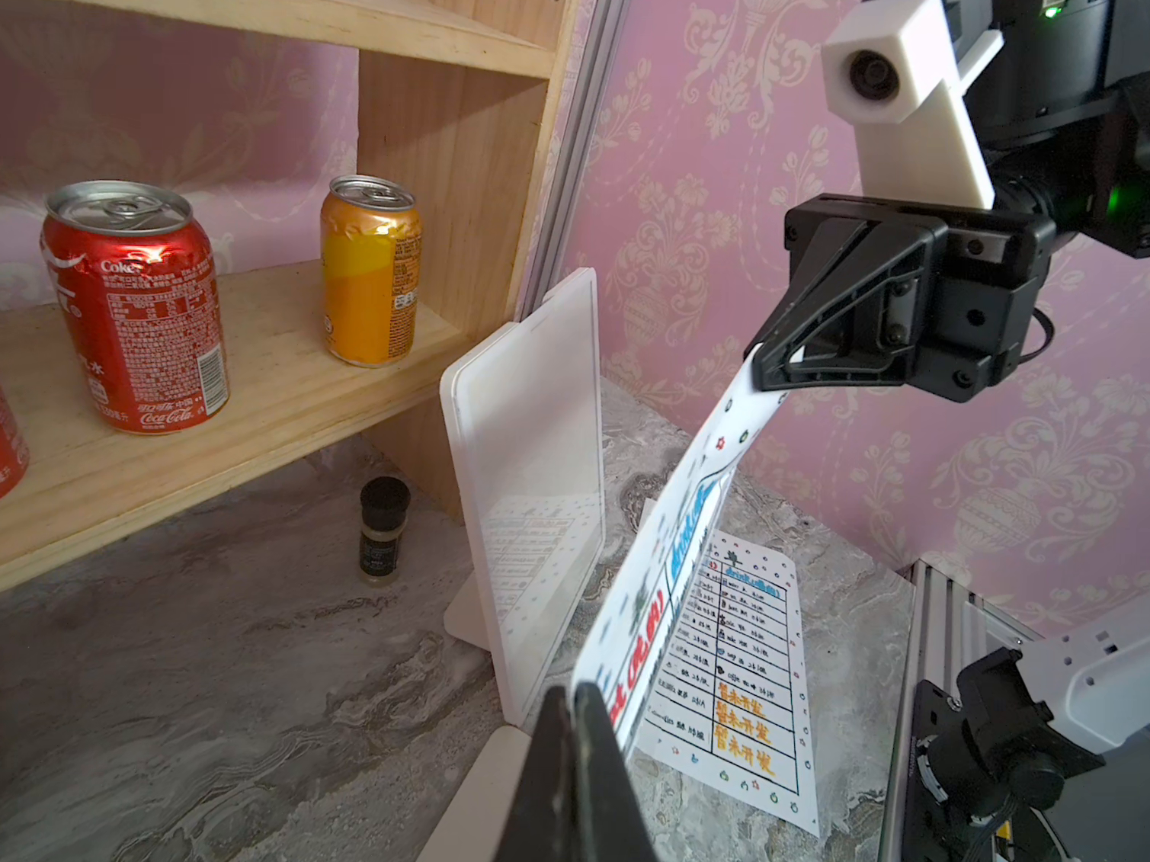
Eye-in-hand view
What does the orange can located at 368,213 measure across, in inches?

2.4

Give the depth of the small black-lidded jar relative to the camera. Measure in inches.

17.6

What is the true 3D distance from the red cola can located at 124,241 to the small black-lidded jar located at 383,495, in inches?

10.2

